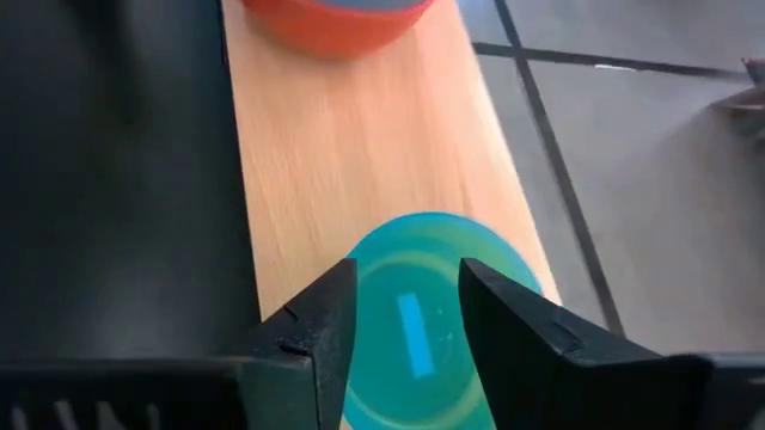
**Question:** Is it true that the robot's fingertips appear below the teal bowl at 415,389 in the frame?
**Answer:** no

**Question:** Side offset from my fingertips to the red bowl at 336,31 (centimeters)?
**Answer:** 3.7 to the left

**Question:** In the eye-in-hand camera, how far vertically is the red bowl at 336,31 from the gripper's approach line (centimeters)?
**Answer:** 7.7 up

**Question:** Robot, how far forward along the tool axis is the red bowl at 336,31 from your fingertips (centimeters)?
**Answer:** 15.2

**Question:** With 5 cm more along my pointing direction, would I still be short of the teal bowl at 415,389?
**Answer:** yes

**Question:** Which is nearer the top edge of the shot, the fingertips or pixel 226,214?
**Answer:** pixel 226,214

